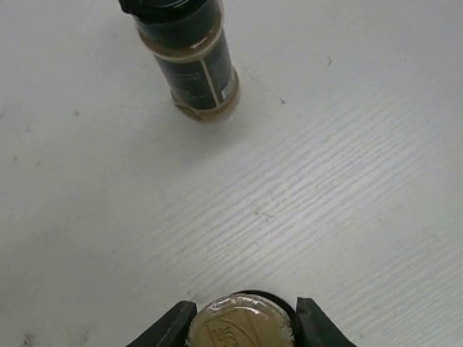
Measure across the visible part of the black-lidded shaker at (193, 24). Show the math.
Real span ≈ 3.8 cm
Edge pixels: (138, 35), (224, 18)
Span in pixels = √((224 - 138)² + (35 - 18)²) = 88 px
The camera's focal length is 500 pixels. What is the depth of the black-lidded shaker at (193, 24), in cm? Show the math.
Depth = focal length · real span / span in pixels = 500 · 3.8 / 88 = 21.6 cm
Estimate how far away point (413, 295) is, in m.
0.27
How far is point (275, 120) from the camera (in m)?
0.29
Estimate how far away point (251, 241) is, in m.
0.28
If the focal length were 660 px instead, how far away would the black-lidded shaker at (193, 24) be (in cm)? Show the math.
Depth = focal length · real span / span in pixels = 660 · 3.8 / 88 = 28.5 cm
